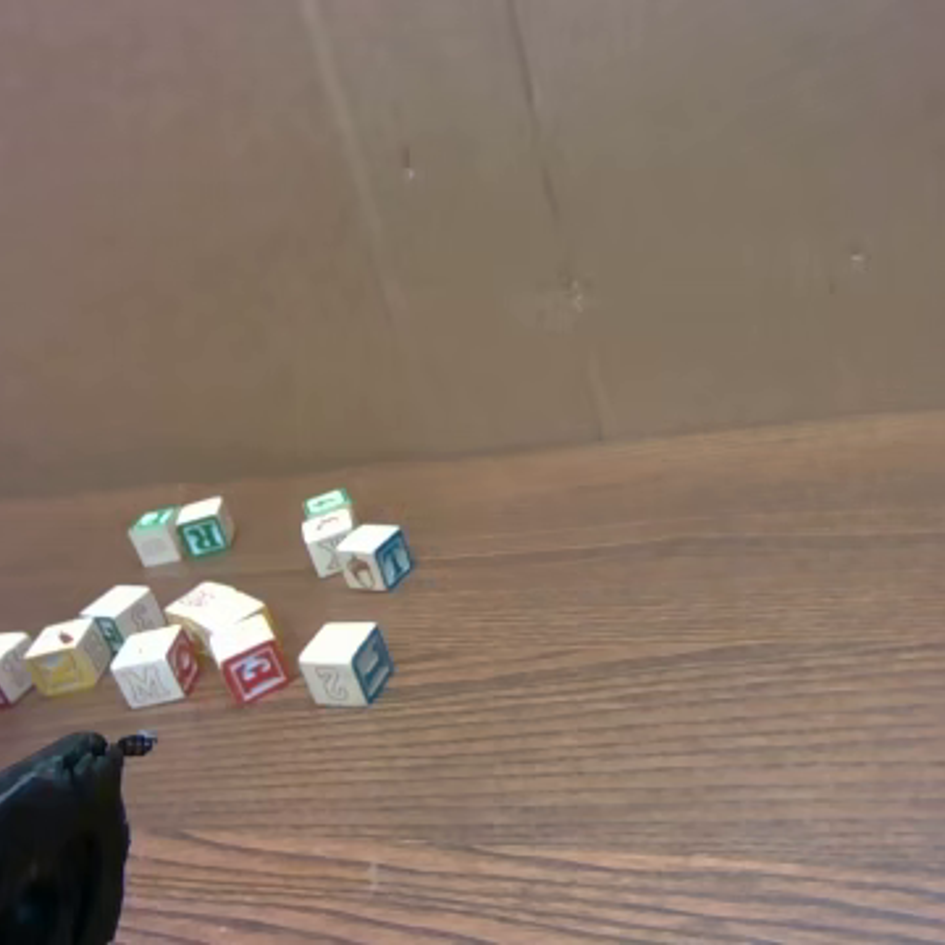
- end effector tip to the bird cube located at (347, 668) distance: 0.343 metres
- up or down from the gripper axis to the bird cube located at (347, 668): down
